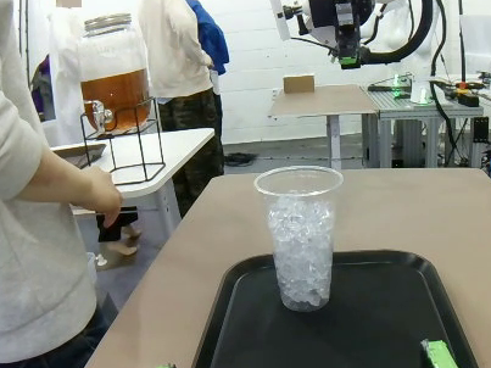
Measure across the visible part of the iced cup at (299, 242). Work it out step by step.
True size ≈ 16.0 cm
Edge pixels: (299, 167), (299, 311)
Apparent size = 311 - 167 = 144 px
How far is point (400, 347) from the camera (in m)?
0.427
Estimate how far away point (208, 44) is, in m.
2.572
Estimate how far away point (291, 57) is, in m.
3.913
